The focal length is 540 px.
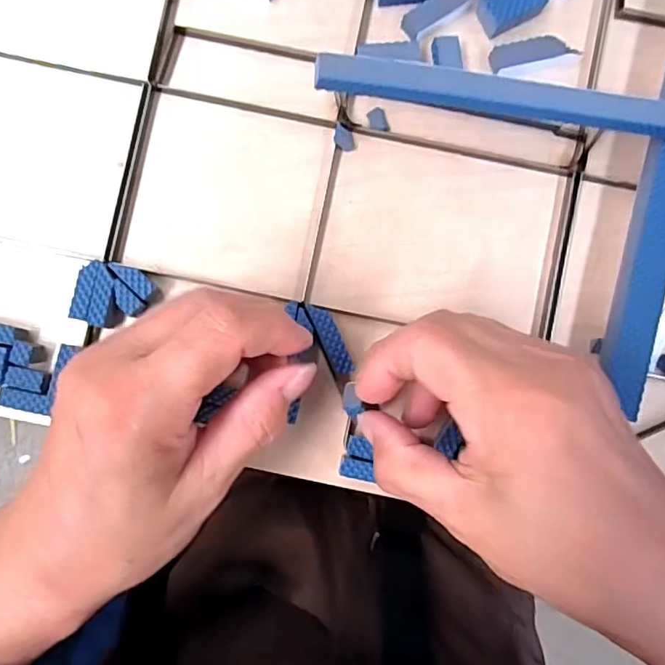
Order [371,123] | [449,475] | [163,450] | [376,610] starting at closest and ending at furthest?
[163,450] < [449,475] < [371,123] < [376,610]

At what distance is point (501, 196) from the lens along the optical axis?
0.26m

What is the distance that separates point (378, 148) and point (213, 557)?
29.7cm

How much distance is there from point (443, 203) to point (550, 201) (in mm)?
50

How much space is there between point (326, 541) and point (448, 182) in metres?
0.26

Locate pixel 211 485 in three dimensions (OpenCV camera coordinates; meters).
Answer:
(-0.042, 0.053, 0.183)

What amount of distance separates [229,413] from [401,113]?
0.17m

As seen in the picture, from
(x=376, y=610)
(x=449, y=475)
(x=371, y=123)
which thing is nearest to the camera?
(x=449, y=475)

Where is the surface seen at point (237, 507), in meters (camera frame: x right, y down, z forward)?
(-0.074, 0.136, 0.412)

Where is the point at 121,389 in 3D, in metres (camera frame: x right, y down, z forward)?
(-0.064, 0.017, 0.159)

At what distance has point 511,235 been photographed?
0.850ft

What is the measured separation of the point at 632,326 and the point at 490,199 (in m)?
0.08

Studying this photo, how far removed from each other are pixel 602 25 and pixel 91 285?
10.85 inches

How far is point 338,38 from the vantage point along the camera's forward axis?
10.34 inches

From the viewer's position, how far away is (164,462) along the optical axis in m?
0.17

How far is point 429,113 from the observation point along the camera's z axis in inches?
10.50

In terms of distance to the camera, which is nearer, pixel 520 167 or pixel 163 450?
pixel 163 450

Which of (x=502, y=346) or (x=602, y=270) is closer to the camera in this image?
(x=502, y=346)

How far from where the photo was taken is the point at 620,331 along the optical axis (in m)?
0.25

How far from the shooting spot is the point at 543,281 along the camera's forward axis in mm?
263

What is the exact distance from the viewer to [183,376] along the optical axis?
0.16 m

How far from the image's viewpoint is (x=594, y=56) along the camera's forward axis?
0.27 m

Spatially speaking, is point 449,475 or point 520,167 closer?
point 449,475
